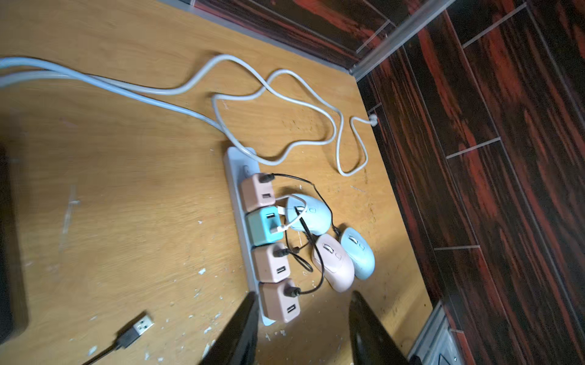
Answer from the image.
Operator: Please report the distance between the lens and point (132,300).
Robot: Close to 207 millimetres.
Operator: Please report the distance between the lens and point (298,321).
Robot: Close to 314 millimetres.
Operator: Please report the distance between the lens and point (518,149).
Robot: Close to 449 millimetres.
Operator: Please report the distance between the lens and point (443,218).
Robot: Close to 568 millimetres.
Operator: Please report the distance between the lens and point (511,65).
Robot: Close to 440 millimetres.
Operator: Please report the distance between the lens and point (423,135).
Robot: Close to 577 millimetres.
